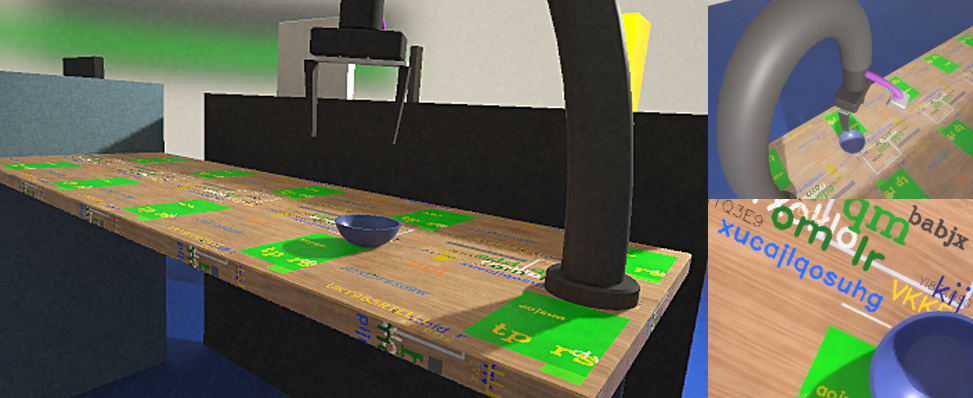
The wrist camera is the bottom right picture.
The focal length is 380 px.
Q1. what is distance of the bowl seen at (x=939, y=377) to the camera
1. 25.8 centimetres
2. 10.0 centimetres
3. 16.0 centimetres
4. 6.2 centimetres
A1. 1. 25.8 centimetres

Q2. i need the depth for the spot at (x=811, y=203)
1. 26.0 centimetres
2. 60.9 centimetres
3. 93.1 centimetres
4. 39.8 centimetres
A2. 1. 26.0 centimetres

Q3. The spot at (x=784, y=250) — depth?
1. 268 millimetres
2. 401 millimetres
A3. 1. 268 millimetres

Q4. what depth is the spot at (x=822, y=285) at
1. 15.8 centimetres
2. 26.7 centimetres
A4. 2. 26.7 centimetres

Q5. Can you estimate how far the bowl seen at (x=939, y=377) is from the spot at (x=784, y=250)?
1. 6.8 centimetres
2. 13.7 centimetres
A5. 2. 13.7 centimetres

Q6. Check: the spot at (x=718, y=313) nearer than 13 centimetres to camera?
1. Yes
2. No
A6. 2. No

